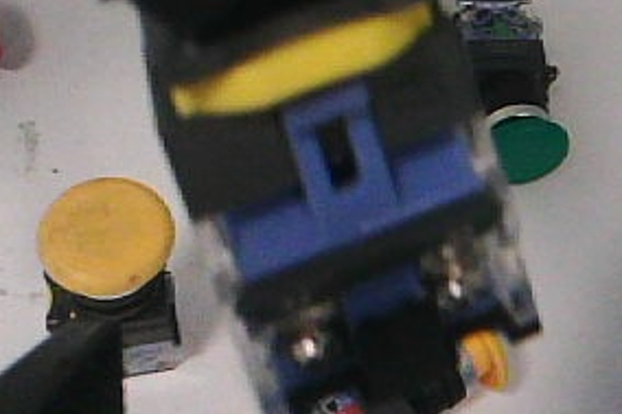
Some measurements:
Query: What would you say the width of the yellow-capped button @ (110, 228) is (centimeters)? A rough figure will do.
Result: 4 centimeters
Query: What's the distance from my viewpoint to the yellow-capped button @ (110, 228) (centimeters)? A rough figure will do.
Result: 33 centimeters
